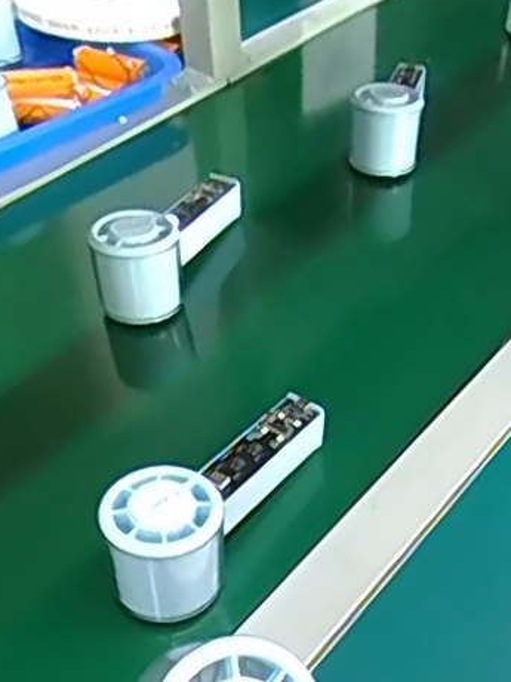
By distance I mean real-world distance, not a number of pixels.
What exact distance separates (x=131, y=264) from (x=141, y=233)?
22 millimetres

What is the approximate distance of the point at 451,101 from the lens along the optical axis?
153.7 cm

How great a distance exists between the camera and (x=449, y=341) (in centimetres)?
89.5

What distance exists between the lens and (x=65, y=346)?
0.886 m

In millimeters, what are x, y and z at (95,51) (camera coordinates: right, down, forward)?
(-136, -248, 828)

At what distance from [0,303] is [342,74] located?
0.510 metres

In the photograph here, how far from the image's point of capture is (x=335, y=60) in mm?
1102

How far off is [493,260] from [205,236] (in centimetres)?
27.3

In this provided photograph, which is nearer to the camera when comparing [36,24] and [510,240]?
[510,240]

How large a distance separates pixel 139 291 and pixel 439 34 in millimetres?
1023

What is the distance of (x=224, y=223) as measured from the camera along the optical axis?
0.691m

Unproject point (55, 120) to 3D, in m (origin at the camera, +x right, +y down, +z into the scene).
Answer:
(-0.165, -0.181, 0.794)

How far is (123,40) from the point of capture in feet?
2.771

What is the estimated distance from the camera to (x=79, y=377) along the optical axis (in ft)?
2.934

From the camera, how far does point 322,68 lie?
111.1 centimetres

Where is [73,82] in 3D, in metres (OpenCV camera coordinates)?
(-0.151, -0.214, 0.799)

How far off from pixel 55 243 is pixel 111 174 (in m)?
0.085

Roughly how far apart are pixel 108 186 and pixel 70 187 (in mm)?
39

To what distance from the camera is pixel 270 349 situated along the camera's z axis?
109.2cm
